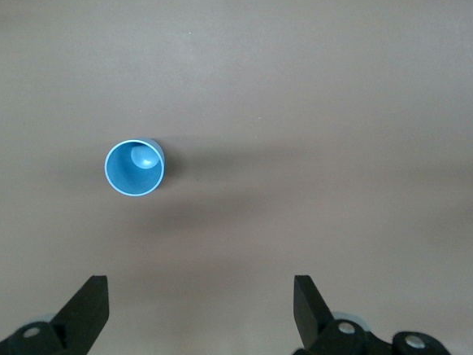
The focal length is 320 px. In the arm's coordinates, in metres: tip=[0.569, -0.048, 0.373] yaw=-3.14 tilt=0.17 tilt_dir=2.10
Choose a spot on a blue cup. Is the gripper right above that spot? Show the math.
Blue cup: pixel (135, 163)
Where the gripper would land: (196, 149)
Offset right in the image ≈ -0.101 m
Offset up in the image ≈ -0.019 m
Image right, in the arm's axes = (cos(yaw), sin(yaw)) = (cos(-3.14), sin(-3.14)) = (-1.000, -0.002)
Image up, in the arm's axes = (-sin(yaw), cos(yaw)) = (0.002, -1.000)
Move = offset right * image right + offset up * image up = -0.101 * (-1.000, -0.002) + (-0.019) * (0.002, -1.000) = (0.101, 0.019) m
Target = tip + move = (0.569, -0.048) + (0.101, 0.019) = (0.670, -0.029) m
Distance to move = sqrt(0.101^2 + 0.019^2) = 0.103 m
Lined up (within 0.02 m)? 0.103 >= 0.02, so no
